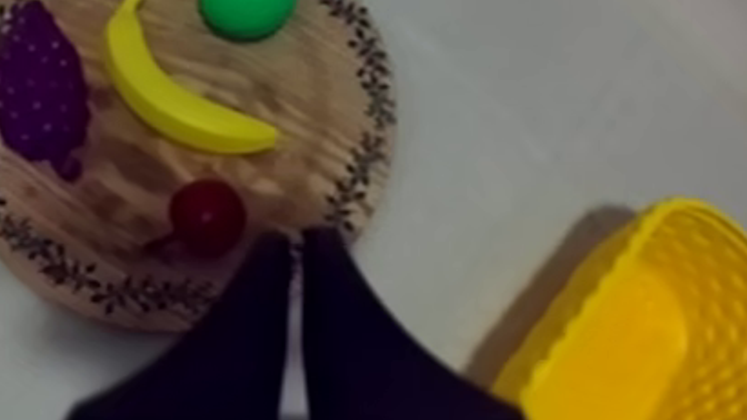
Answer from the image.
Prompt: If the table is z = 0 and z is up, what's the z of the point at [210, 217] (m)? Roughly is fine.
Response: 0.04

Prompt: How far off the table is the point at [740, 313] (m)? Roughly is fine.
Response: 0.05

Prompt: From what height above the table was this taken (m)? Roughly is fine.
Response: 0.45

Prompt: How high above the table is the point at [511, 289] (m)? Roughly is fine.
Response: 0.00

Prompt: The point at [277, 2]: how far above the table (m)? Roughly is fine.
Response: 0.05

